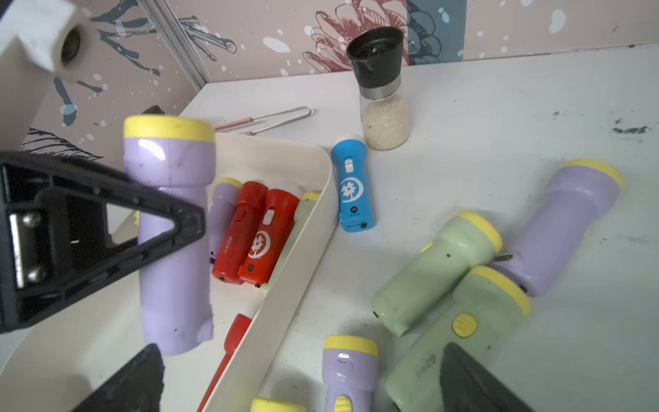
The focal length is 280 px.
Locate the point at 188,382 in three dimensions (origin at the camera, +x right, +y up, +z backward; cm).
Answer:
(-14.8, -17.1, -27.9)

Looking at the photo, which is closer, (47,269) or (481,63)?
(47,269)

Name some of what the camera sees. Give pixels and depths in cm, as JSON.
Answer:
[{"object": "lilac torch", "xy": [176, 293], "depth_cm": 14.3}, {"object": "blue torch", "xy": [352, 188], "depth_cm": 32.8}, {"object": "pale green torch", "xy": [483, 297], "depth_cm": 22.3}]

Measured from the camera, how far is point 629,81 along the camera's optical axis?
0.35 metres

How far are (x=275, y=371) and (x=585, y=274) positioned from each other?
0.923 ft

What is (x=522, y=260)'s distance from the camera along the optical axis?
23.9 centimetres

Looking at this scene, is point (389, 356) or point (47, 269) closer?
point (47, 269)

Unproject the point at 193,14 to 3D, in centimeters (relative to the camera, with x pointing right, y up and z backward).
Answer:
(-31.6, 41.2, -60.0)

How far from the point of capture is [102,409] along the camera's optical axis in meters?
0.06

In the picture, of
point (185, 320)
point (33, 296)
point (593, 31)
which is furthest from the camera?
point (593, 31)

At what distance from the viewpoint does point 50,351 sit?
0.29 m

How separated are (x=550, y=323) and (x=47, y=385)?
501mm

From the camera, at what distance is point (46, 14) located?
0.11 m

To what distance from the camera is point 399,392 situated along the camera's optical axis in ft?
0.68

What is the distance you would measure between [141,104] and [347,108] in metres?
0.51

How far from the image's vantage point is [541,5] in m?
0.41

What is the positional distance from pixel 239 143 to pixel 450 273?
11.74 inches

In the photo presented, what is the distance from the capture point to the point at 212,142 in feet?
0.50
